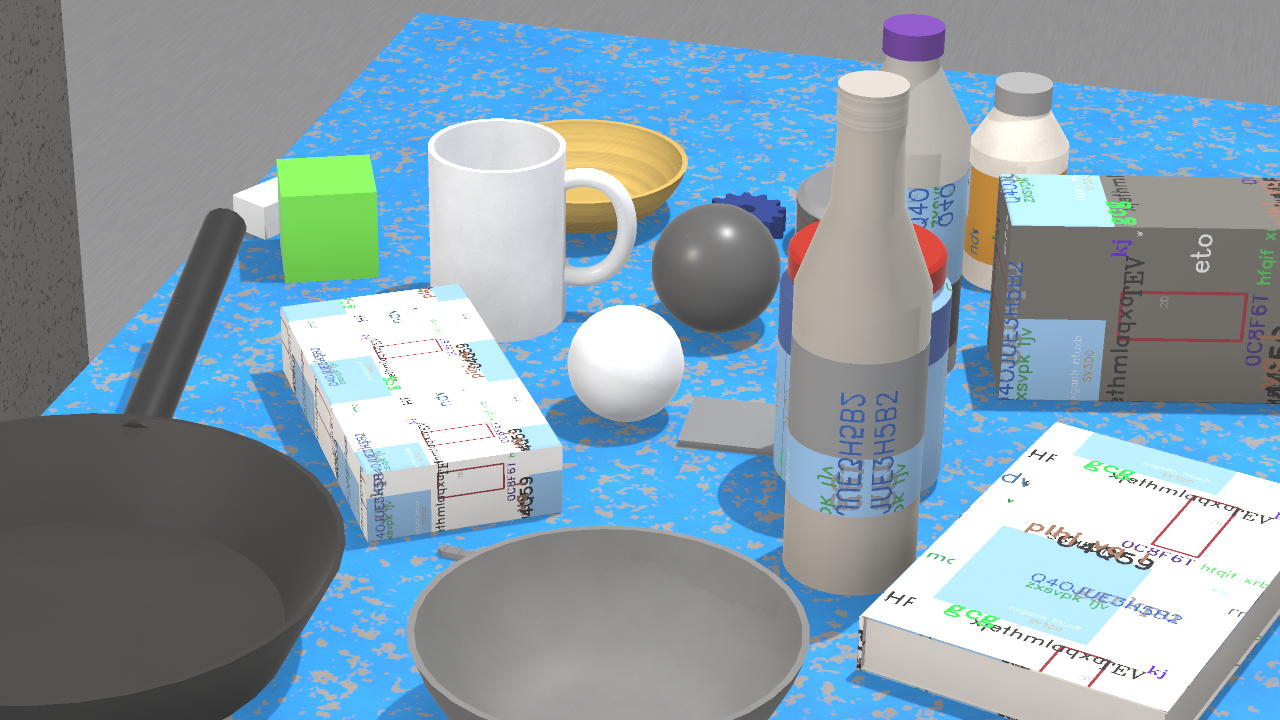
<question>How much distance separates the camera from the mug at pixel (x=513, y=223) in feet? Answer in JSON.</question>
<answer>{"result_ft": 5.0}</answer>
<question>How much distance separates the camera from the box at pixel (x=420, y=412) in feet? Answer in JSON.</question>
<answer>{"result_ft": 4.6}</answer>
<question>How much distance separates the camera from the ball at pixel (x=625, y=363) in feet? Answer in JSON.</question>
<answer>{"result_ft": 4.7}</answer>
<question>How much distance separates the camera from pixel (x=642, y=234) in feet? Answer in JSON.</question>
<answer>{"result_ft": 5.5}</answer>
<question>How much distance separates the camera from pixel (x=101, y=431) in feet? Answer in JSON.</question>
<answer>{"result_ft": 4.5}</answer>
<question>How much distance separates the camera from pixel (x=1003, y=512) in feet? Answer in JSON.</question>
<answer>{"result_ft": 4.4}</answer>
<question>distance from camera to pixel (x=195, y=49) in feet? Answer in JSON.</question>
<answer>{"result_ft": 11.6}</answer>
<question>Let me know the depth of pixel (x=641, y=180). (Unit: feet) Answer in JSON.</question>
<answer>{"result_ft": 5.6}</answer>
